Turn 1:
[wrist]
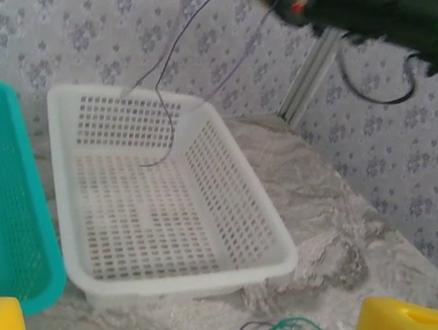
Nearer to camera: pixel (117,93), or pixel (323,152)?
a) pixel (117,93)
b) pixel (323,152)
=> a
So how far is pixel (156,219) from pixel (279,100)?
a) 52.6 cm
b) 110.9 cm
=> a
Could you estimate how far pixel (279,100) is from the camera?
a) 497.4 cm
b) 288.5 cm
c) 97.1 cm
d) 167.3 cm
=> c
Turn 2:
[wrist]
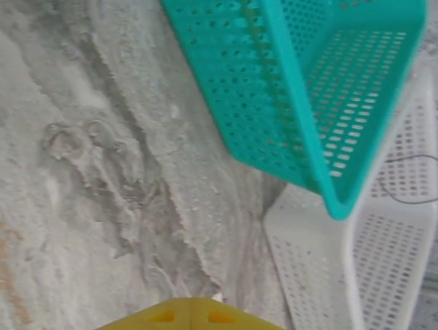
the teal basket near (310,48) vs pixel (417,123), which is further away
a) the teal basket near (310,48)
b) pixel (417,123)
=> b
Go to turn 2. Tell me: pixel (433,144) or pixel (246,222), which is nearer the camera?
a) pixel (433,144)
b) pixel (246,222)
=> b
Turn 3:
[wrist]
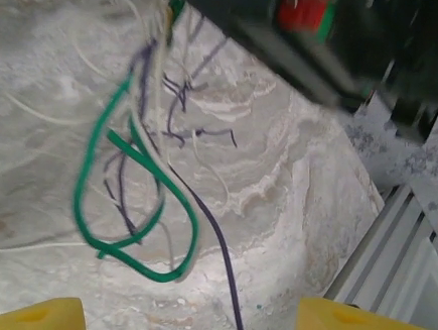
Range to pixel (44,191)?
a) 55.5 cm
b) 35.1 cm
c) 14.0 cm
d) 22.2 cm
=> d
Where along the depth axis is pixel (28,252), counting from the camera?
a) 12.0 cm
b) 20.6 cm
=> b
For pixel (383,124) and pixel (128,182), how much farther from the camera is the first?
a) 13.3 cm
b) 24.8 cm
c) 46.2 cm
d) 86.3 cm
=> b
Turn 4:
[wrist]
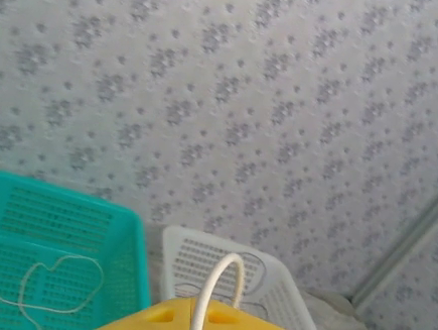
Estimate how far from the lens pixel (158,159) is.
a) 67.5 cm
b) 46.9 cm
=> a
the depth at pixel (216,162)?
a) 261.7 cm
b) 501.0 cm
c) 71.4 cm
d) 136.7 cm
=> c
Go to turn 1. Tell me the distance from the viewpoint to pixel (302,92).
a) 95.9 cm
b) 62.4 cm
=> a
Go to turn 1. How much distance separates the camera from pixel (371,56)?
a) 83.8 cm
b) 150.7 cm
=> a
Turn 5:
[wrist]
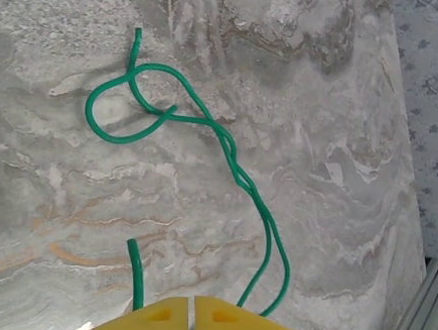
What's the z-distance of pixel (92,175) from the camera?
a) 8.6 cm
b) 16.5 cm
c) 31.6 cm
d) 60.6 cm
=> b
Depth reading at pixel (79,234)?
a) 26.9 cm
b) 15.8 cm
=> b
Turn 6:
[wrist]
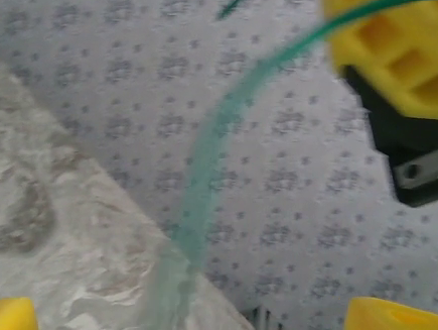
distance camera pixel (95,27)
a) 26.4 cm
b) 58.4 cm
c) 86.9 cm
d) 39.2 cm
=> b
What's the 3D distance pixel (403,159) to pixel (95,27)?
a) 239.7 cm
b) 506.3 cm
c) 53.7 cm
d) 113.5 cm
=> c
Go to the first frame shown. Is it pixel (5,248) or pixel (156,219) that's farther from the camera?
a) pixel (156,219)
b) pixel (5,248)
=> a
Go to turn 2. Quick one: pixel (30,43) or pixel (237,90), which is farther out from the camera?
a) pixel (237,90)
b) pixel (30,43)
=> a
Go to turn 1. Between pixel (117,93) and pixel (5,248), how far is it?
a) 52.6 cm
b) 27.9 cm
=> b
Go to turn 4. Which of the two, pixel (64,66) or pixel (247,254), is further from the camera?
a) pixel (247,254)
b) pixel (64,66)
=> a
